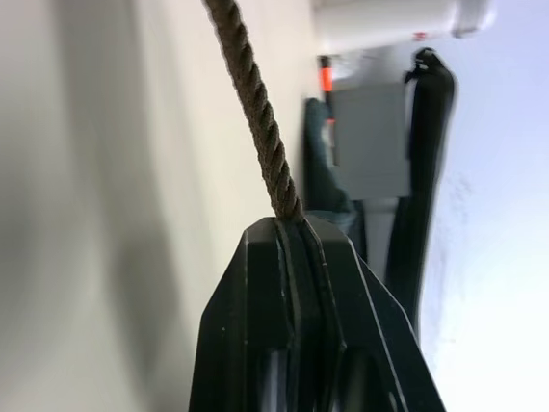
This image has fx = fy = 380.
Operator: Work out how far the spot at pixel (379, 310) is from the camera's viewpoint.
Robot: Approx. 0.061 meters.
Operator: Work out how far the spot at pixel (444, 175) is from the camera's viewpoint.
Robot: Approx. 0.802 meters.
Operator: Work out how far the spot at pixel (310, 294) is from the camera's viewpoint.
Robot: Approx. 0.065 meters.
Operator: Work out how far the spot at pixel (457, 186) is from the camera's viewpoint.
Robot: Approx. 0.805 meters.
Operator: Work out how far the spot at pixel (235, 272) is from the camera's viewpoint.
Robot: Approx. 0.067 meters.
